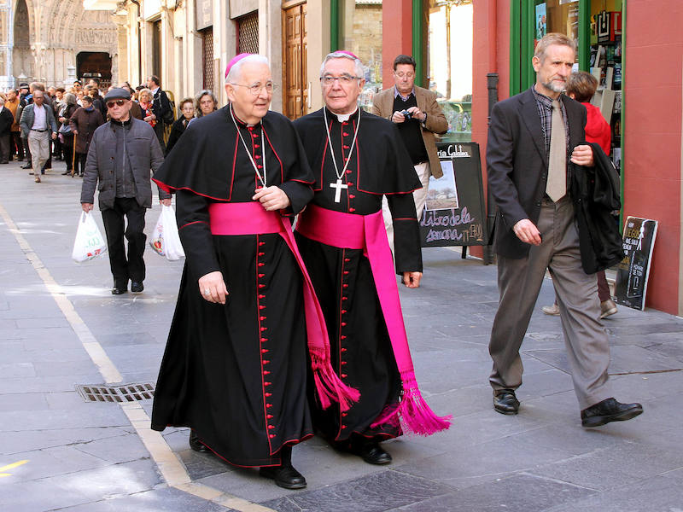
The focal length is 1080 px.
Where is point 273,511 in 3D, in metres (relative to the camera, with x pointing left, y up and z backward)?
(0.27, -1.03, -4.37)

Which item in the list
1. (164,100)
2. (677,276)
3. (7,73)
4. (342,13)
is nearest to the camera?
(677,276)

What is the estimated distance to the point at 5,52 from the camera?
55.6 metres

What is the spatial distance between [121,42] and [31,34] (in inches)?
811

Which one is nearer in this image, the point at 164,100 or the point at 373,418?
the point at 373,418

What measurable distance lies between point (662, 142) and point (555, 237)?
317 centimetres

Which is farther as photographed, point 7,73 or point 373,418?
point 7,73

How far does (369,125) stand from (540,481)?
180 centimetres

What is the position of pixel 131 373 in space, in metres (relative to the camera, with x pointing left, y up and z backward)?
(1.30, -0.73, -6.68)

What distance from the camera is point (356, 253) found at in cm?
499

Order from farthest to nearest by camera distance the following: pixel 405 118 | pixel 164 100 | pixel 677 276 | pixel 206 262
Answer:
pixel 164 100 → pixel 405 118 → pixel 677 276 → pixel 206 262

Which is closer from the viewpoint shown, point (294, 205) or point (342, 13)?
point (294, 205)

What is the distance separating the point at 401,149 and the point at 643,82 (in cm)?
391

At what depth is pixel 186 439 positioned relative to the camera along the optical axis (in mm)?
5310

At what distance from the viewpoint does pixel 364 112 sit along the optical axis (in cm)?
518

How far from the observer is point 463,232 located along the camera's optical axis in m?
10.6

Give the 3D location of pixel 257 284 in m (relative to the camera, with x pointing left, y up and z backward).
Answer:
(0.37, -0.13, -4.74)

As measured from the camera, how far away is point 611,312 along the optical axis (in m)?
8.07

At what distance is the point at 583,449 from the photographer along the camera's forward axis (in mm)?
5115

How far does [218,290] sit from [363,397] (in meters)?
0.89

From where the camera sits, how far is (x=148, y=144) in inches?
376

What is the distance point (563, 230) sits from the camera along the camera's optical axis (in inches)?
215

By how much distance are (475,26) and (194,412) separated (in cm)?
727
